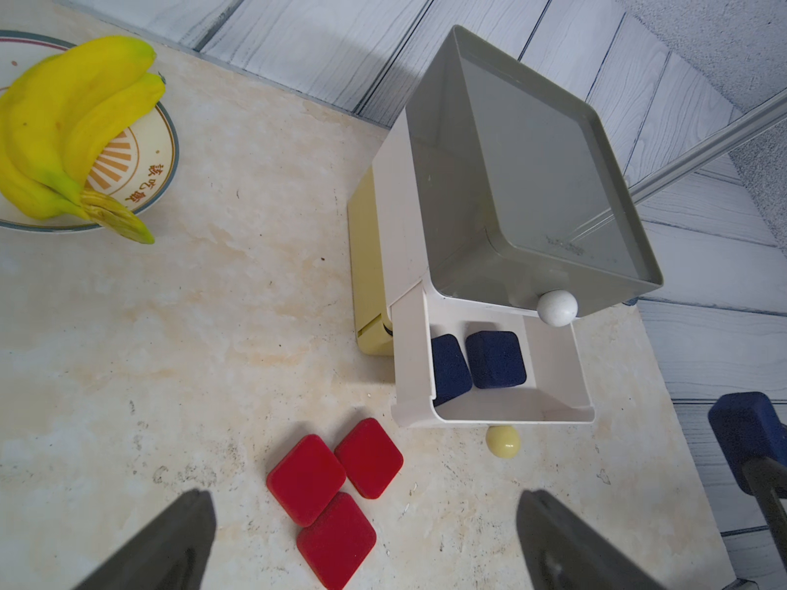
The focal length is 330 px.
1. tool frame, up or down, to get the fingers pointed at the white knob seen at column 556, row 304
down
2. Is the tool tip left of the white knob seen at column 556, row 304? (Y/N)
Y
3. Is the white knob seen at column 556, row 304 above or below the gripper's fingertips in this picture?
above
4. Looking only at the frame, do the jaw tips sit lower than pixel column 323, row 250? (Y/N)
Y
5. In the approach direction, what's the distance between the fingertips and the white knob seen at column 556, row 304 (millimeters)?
173 mm
